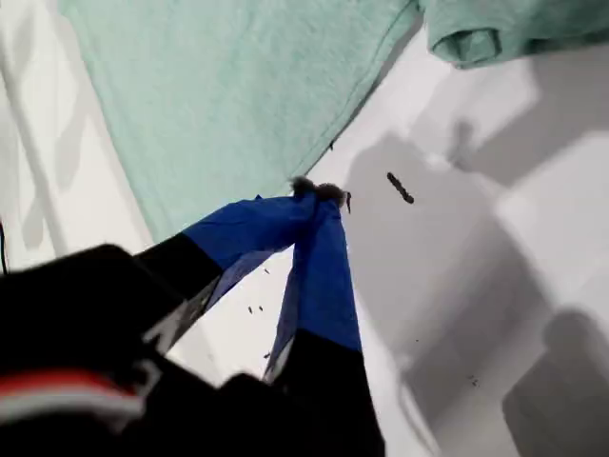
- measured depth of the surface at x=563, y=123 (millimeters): 132
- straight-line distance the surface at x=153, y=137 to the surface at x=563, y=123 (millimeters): 239
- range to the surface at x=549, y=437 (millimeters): 149
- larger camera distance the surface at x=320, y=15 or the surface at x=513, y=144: surface at x=320, y=15
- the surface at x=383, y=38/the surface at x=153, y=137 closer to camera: surface at x=383, y=38
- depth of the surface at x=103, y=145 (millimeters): 357
